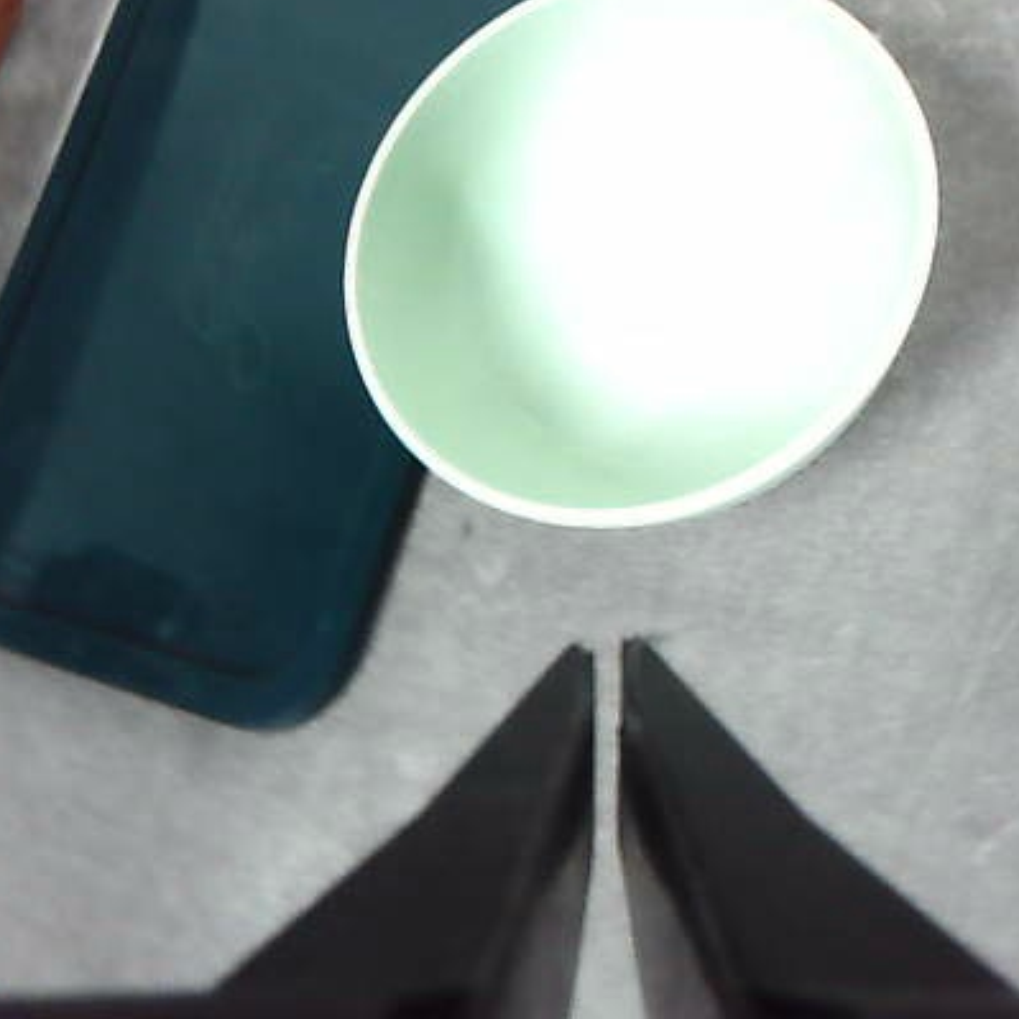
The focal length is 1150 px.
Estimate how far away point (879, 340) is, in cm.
23.6
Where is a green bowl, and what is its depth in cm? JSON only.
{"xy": [647, 215], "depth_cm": 31.9}
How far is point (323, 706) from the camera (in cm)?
29.8
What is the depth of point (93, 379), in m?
0.353
